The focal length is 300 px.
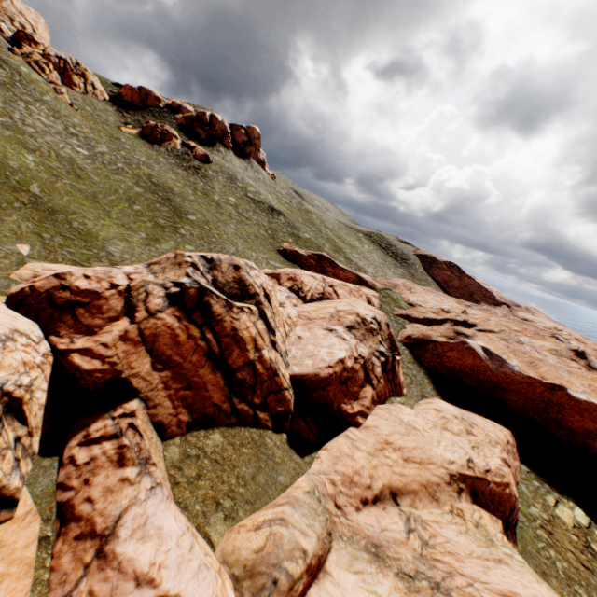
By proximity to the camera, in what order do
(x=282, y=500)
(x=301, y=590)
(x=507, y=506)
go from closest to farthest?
(x=301, y=590)
(x=282, y=500)
(x=507, y=506)

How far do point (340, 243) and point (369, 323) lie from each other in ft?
121

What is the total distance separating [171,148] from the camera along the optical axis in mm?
51781

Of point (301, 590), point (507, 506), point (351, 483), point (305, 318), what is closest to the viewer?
point (301, 590)

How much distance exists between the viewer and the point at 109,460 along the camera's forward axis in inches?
519

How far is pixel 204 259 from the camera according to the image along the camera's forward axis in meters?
21.6

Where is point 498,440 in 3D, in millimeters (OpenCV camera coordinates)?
(18193, 12934, 27141)

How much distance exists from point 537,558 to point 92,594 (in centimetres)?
2811

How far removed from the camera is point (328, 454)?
19750 mm

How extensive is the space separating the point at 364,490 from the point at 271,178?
68.6 metres

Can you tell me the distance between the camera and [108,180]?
3472 cm

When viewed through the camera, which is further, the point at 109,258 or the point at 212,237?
the point at 212,237

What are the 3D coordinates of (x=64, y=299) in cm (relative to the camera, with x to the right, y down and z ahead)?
(-1228, 7, 1569)

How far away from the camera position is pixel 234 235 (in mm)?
40438

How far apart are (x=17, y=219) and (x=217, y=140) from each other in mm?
46650

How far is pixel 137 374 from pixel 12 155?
86.1 ft

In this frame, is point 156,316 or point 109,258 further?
point 109,258

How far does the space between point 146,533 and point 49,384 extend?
8017mm

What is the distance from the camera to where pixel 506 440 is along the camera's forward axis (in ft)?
95.2

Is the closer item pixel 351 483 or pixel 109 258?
pixel 351 483

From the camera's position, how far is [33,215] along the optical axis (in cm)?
2347

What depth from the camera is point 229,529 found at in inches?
555

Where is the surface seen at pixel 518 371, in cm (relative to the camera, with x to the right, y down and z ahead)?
(2576, 859, 3500)
